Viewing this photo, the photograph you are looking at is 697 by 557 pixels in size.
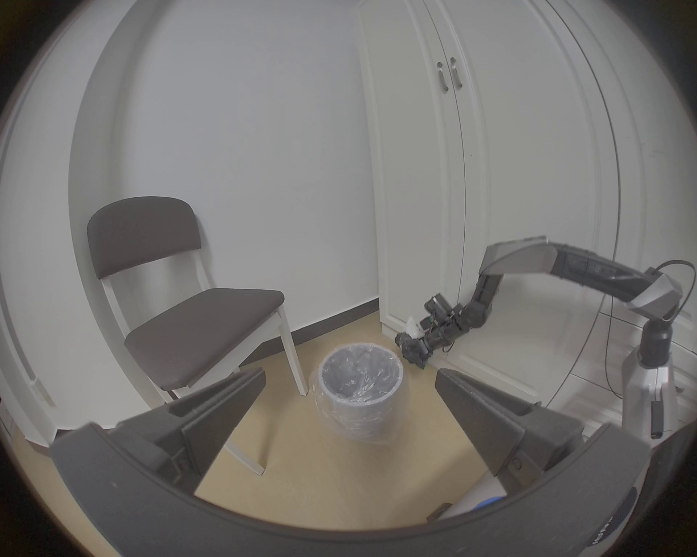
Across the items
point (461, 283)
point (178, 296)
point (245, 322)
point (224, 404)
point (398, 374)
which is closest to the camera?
point (224, 404)

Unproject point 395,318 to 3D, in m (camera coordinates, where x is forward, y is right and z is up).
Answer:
(0.872, 0.220, -0.186)

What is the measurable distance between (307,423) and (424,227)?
2.560 ft

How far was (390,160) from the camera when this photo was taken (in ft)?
2.069

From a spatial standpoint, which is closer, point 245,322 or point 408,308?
point 245,322

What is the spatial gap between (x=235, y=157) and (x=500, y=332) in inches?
44.11

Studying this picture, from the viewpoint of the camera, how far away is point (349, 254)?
1018 mm

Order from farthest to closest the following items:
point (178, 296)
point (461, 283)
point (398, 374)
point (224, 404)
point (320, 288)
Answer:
point (320, 288), point (178, 296), point (461, 283), point (398, 374), point (224, 404)

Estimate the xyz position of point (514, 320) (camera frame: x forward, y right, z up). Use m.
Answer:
(0.410, 0.463, -0.113)

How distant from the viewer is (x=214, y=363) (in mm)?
289

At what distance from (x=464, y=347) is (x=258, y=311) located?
0.663 m

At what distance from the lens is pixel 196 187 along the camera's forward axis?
1.806ft

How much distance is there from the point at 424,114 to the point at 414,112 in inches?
1.78

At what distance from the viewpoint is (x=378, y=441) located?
389 mm

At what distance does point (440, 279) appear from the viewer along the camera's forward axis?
1.954 feet

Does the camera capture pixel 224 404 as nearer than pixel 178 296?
Yes

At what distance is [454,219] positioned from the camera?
49.8cm

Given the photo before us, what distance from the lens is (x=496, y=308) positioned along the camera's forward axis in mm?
453

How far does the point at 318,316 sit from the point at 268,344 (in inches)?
11.89

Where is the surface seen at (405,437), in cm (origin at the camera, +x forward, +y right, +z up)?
(46.6, 17.9, -49.8)

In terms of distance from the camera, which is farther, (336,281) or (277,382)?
(336,281)

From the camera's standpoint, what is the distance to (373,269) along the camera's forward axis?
1139 mm

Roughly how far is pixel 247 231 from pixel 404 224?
24.75 inches
